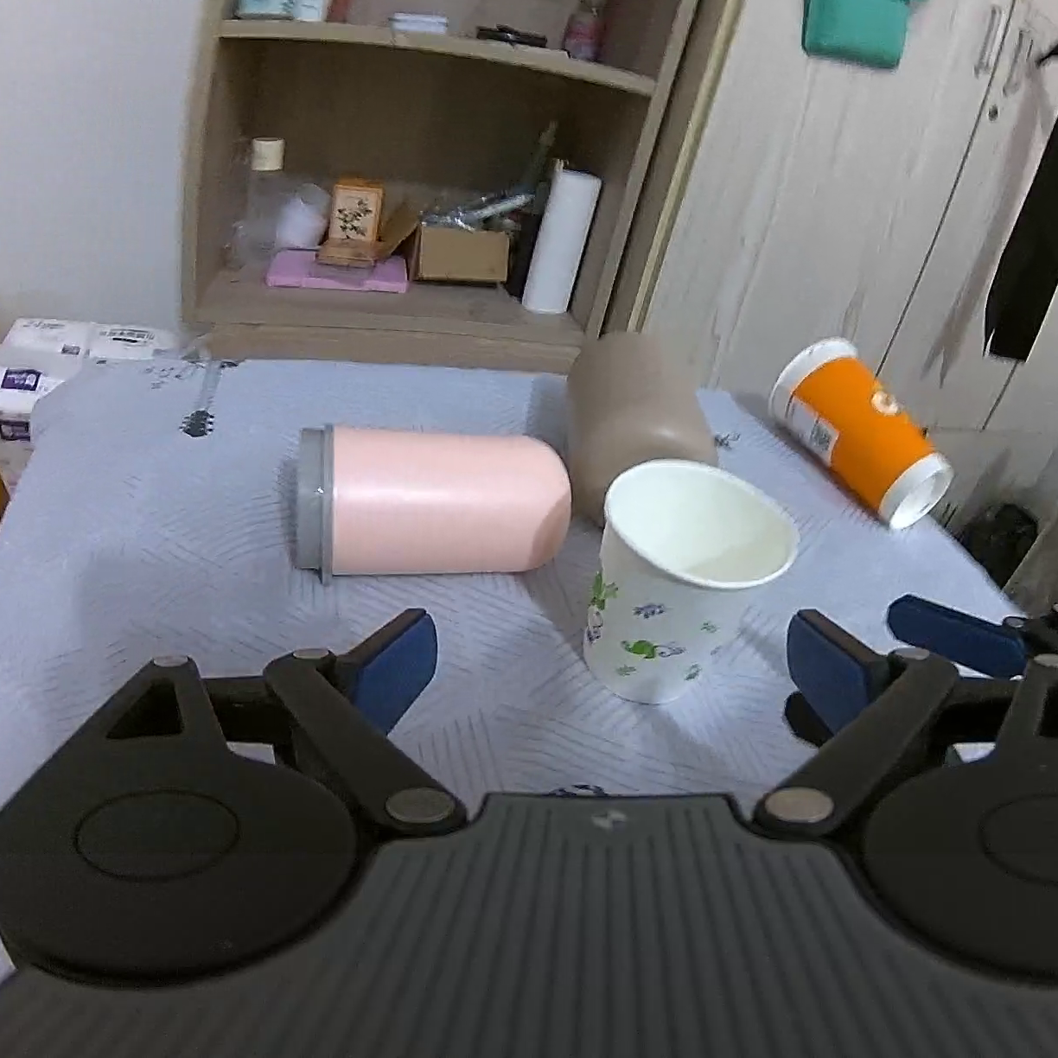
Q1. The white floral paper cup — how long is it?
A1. approx. 0.096 metres

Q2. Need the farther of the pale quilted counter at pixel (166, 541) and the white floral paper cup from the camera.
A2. the pale quilted counter

